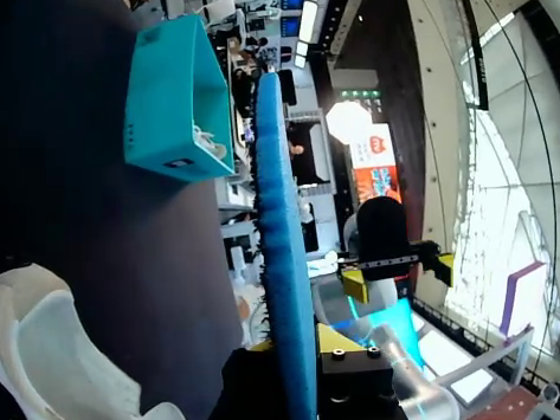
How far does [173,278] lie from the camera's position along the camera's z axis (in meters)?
0.507

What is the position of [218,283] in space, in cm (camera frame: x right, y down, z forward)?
(-22.0, 25.2, 83.5)

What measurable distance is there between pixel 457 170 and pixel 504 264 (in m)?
2.382

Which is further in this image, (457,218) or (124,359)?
(457,218)

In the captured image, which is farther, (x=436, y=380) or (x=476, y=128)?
(x=476, y=128)

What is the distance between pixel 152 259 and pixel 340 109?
17.123ft

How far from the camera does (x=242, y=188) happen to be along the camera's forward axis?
11.072 feet

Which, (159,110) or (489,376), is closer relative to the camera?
(159,110)

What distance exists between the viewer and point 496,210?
11.692 feet

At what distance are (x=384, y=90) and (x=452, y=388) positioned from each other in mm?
6809

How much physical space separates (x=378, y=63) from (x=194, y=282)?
7192mm

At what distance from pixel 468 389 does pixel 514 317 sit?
1.252 m

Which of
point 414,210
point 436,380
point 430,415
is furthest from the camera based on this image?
point 414,210

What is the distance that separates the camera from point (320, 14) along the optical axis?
5214 millimetres

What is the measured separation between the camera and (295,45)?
5.914 meters

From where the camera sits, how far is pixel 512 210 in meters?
3.187

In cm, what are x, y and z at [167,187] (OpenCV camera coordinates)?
(-26.7, -5.6, 55.2)

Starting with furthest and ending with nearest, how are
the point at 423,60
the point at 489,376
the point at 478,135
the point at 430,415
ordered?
the point at 423,60 > the point at 478,135 > the point at 489,376 > the point at 430,415

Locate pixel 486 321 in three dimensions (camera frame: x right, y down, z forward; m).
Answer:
(4.257, 2.278, 3.519)

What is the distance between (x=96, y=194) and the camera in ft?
0.956

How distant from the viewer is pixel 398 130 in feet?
19.107

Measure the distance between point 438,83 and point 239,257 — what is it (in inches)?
212.16

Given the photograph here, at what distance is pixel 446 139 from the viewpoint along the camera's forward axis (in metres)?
4.562
